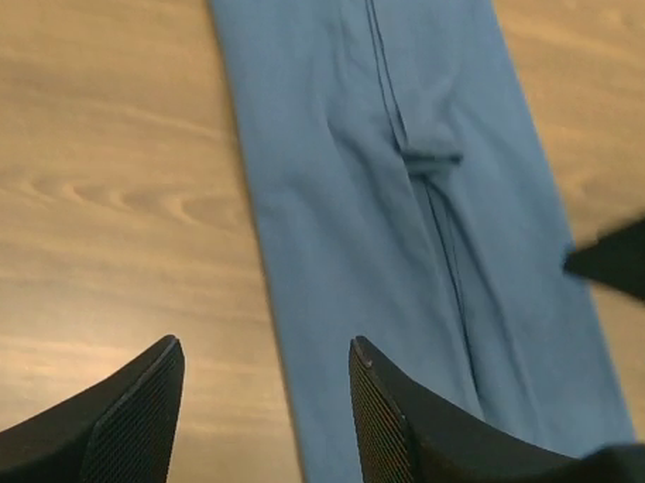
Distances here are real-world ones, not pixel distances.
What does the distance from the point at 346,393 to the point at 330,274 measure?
0.243 feet

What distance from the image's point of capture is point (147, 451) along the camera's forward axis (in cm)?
10.4

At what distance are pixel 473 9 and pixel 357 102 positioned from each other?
142 millimetres

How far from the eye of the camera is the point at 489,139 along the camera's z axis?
0.42 meters

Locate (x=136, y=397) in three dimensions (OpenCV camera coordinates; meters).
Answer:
(-0.034, 0.029, 0.098)

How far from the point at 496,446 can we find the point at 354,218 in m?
0.30

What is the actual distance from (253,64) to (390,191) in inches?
4.98

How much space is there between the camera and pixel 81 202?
1.041 ft

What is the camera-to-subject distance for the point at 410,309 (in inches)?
14.22

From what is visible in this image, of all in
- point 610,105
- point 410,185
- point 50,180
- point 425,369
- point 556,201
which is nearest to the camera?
point 50,180

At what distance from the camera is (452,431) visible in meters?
0.08

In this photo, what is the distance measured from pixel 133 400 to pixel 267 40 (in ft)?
1.11

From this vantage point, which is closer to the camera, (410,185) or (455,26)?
(410,185)

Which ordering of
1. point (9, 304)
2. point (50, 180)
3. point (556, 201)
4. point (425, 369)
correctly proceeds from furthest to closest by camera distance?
point (556, 201) > point (425, 369) > point (50, 180) > point (9, 304)

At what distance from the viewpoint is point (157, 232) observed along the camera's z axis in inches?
12.84

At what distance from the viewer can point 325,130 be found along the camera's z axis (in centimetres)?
38.3

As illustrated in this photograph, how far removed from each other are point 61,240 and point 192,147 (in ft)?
0.32

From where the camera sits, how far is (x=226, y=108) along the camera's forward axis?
365mm

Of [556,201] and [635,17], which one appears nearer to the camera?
[556,201]

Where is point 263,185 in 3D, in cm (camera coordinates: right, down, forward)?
(-3.8, -3.5, 35.5)

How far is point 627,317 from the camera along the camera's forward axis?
1.371 ft

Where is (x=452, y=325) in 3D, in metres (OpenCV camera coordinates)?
(0.085, 0.056, 0.367)

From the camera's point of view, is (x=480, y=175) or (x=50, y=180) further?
(x=480, y=175)
